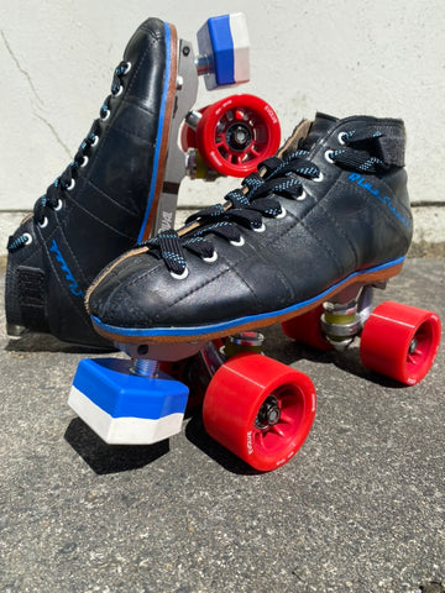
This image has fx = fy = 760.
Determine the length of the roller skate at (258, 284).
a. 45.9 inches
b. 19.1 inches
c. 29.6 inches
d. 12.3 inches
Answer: d.
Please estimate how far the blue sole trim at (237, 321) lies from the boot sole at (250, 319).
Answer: 0.4 inches.
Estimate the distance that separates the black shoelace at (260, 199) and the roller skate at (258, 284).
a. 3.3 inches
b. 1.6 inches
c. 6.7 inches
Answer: a.
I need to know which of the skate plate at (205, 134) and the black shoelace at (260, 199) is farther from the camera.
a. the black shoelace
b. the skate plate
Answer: b.
